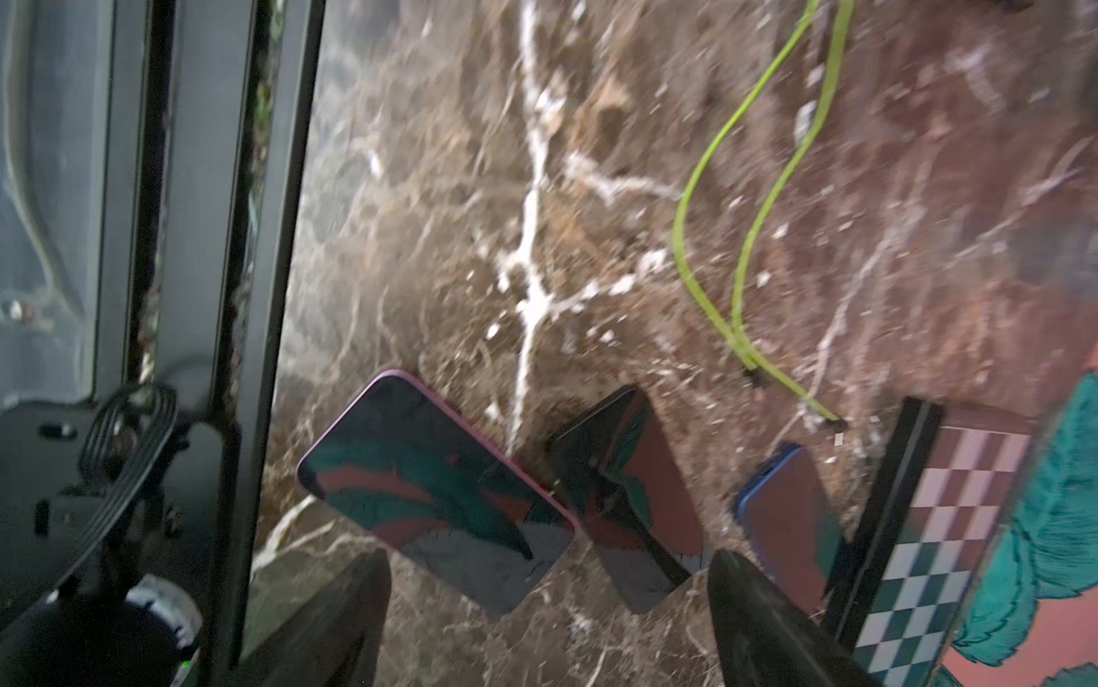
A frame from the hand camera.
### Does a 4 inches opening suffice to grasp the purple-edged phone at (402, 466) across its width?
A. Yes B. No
A

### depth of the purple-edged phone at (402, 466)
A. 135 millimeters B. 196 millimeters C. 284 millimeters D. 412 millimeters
B

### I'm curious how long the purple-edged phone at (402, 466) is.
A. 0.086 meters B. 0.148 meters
B

